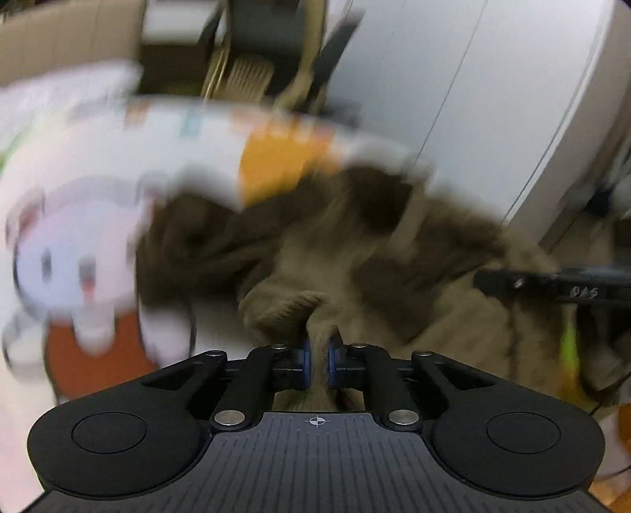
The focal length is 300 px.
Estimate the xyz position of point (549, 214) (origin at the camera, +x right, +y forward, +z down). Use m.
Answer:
(0.817, 0.800, -0.169)

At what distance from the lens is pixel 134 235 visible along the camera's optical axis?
9.29 inches

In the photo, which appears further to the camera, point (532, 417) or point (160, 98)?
point (160, 98)

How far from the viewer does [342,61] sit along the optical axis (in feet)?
3.734

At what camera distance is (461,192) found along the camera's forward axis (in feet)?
2.600

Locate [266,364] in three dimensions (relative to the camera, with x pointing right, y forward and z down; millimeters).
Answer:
(-16, 87, 32)

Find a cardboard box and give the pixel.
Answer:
(67, 40)

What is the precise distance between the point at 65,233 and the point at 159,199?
11.0cm

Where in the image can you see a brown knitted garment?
(355, 253)

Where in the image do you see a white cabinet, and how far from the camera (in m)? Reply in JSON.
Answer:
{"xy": [493, 99], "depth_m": 0.617}

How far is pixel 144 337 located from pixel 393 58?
1154 mm

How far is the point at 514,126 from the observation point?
58.6cm

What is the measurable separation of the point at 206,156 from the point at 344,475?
0.386 meters

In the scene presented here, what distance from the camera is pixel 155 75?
3.552ft

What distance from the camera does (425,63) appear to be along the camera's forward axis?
777mm

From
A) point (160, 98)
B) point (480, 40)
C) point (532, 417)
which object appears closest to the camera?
point (532, 417)

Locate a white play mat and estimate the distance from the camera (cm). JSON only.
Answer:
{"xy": [99, 166], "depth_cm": 27.9}

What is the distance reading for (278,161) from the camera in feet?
1.291

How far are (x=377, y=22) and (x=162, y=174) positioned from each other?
1.136m

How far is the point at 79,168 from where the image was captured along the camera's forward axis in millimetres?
265

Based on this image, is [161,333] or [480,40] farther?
[480,40]
